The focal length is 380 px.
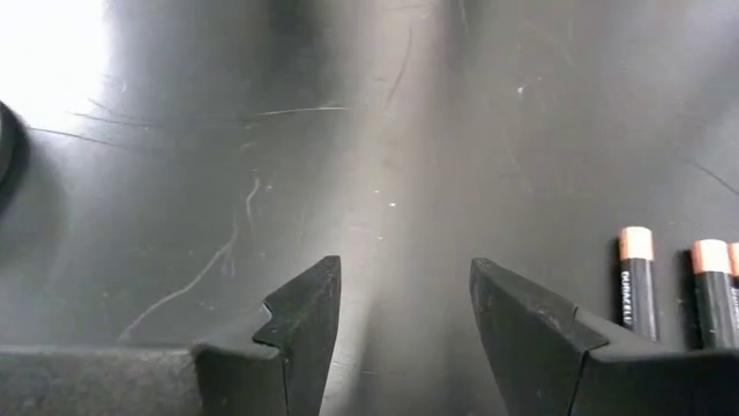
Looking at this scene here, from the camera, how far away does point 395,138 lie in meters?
0.192

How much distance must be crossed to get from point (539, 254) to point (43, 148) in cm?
26.8

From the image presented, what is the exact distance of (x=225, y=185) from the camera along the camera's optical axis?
18.7cm

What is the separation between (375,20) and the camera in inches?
9.14

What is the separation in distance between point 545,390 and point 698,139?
0.588 ft

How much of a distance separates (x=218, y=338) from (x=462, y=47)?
20.8 centimetres

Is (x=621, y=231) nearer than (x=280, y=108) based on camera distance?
Yes

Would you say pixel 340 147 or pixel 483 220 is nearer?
pixel 483 220

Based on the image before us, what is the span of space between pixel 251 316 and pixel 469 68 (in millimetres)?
187

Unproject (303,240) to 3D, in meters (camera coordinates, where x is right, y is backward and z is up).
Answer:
(-0.032, -0.171, -0.013)

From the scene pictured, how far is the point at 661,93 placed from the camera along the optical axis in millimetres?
192

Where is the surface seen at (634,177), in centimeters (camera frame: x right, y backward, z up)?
(12.1, -17.2, 1.6)

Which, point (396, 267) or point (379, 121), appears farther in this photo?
point (379, 121)

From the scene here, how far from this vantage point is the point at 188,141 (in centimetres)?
20.2

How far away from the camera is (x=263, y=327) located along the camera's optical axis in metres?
0.064

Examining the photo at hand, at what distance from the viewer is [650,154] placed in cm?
17.7

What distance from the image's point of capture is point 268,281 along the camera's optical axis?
0.164 metres

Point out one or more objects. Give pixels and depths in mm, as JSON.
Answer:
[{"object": "dark batteries", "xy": [639, 289], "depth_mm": 141}]
